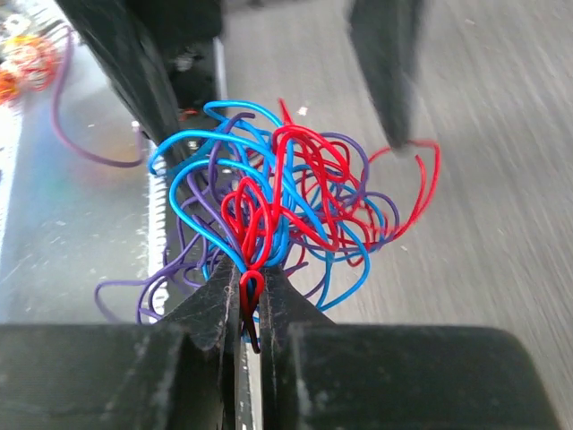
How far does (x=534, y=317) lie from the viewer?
30.9cm

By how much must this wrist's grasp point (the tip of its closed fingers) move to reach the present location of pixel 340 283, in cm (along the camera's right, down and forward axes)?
(6.5, 4.9, 22.9)

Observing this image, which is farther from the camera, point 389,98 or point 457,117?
point 457,117

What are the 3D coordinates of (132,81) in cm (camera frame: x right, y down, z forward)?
(-5.6, -4.8, 13.5)

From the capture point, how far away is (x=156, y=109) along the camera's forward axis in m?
0.14

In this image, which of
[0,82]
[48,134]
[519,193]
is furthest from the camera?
[0,82]

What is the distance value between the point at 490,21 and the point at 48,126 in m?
0.69

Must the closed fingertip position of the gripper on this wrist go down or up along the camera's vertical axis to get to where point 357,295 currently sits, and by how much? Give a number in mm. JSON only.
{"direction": "down", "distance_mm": 58}

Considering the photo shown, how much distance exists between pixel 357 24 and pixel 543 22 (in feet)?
0.97

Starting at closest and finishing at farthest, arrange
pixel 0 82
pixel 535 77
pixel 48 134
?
pixel 535 77 → pixel 48 134 → pixel 0 82

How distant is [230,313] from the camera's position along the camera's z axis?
3.43 inches

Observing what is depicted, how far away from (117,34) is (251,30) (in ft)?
1.47

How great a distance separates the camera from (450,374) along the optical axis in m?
0.03

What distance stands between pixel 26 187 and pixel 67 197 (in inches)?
4.97

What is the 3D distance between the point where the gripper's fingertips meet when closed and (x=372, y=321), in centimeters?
23.9

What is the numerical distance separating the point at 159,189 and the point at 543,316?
0.43m

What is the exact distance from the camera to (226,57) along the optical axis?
1.752ft

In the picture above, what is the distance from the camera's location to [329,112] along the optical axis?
0.44 meters

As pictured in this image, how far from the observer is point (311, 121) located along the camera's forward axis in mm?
447

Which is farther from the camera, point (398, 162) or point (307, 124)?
point (307, 124)

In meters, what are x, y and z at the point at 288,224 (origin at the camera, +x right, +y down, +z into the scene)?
(0.000, 0.003, 0.130)

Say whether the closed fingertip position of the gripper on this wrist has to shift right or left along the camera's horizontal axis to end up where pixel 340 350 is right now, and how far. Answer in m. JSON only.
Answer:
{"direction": "right", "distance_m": 0.018}

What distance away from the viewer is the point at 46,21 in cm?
78.3

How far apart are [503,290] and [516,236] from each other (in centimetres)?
4.7

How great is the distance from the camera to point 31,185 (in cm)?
64.2

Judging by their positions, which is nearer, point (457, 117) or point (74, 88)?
point (457, 117)

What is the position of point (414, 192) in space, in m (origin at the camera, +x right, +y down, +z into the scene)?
(0.120, -0.022, 0.375)
